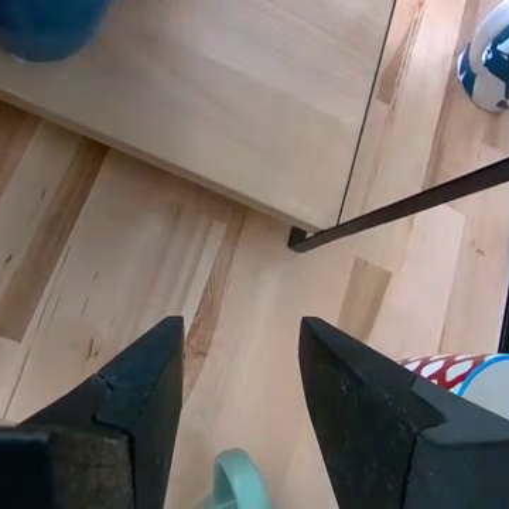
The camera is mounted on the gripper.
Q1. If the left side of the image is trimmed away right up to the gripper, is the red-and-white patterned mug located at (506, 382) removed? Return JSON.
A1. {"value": "no"}

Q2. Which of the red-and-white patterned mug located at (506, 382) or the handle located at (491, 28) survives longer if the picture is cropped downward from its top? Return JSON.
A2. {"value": "the red-and-white patterned mug"}

